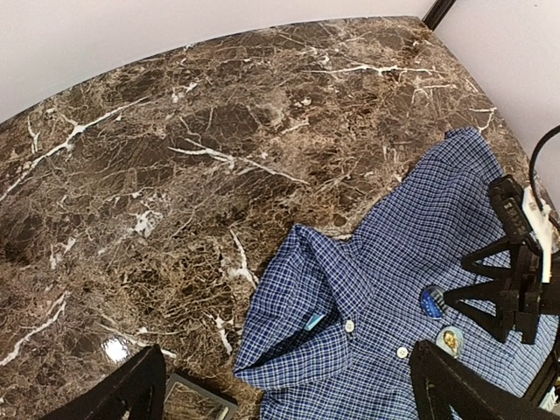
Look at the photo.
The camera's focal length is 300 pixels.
The range from the camera to the spot at <45, 339> is 23.3 cm.
The z-distance from the camera to the spot at <389, 220> is 35.1 cm.
Comparing the spot at <118, 297> and the spot at <380, 94>, the more distant object is the spot at <380, 94>.
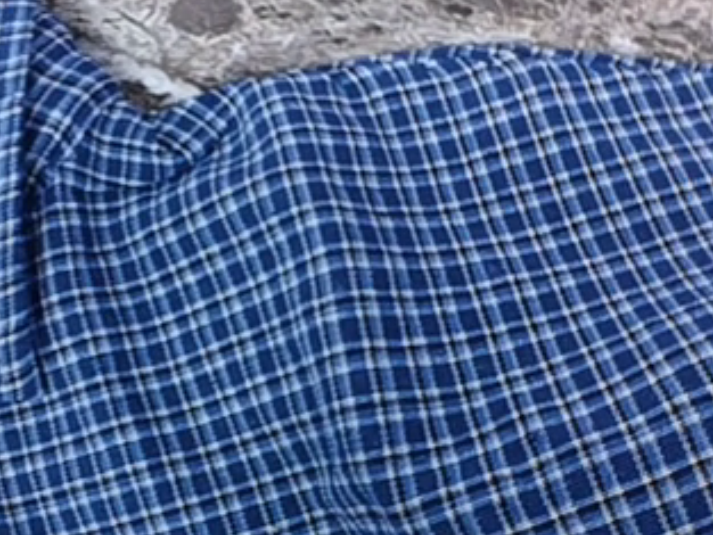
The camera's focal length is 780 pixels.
The range from the camera to the spot at <308, 240> is 13.4 cm.
The z-distance from the camera to the spot at <124, 349> is 14.3 cm.
Comparing the spot at <222, 99> and the spot at <363, 249>, the more distant object is the spot at <222, 99>.
